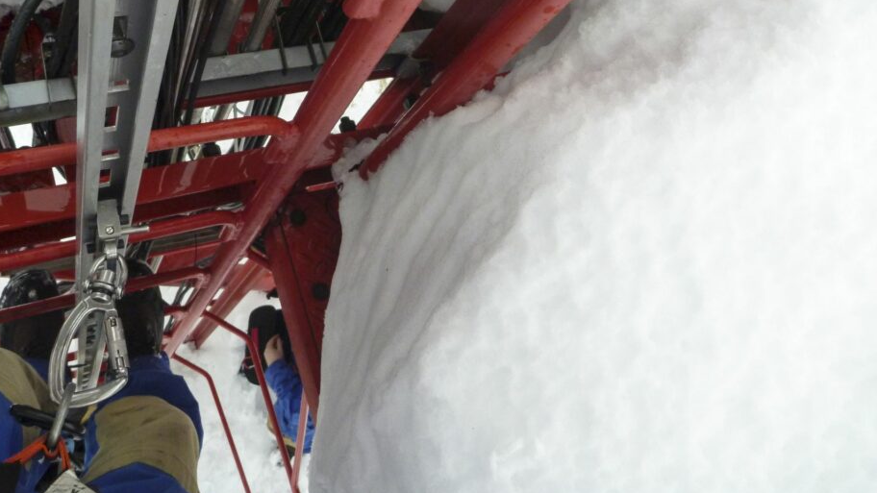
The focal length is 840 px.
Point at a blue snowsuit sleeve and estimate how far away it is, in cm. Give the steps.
Location: (288, 400)
Opposite edges: (276, 360), (304, 452)
Apparent size = sqrt((304 - 276)**2 + (452 - 360)**2) = 96 px
True size ~ 34.4 cm
Distance from the camera = focal length * true size / apparent size = 840 * 34.4 / 96 = 301.0 cm
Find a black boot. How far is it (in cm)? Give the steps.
Location: (141, 314)
Opposite edges: (138, 260), (144, 354)
Apparent size = sqrt((144 - 138)**2 + (354 - 260)**2) = 94 px
True size ~ 22.9 cm
Distance from the camera = focal length * true size / apparent size = 840 * 22.9 / 94 = 204.6 cm
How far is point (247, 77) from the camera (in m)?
1.442
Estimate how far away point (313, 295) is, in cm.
166.9
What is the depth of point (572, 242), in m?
1.081
